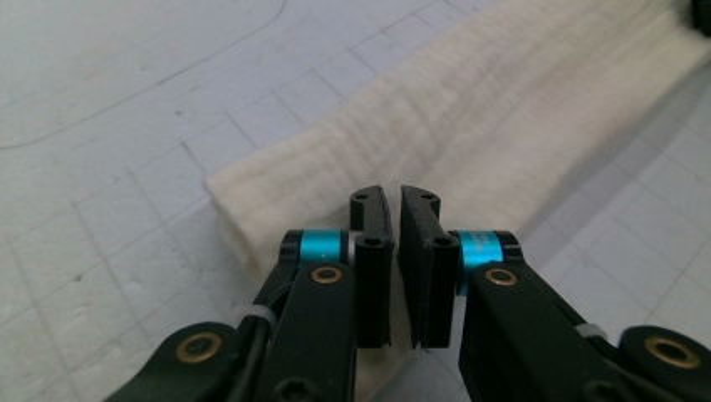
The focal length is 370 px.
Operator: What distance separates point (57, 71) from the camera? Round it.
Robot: Point (57, 71) is at a depth of 14 cm.
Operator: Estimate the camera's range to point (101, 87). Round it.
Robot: Seen from the camera, point (101, 87) lies at a depth of 14 cm.
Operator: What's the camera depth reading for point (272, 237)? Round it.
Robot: The camera is separated from point (272, 237) by 10 cm.
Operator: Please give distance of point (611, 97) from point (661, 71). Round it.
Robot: A string stretched from point (611, 97) to point (661, 71) would measure 3 cm.
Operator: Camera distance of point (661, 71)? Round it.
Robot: The distance from the camera to point (661, 71) is 16 cm.
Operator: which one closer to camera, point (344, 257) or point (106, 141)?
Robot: In the comparison between point (344, 257) and point (106, 141), the closer to the camera is point (344, 257).
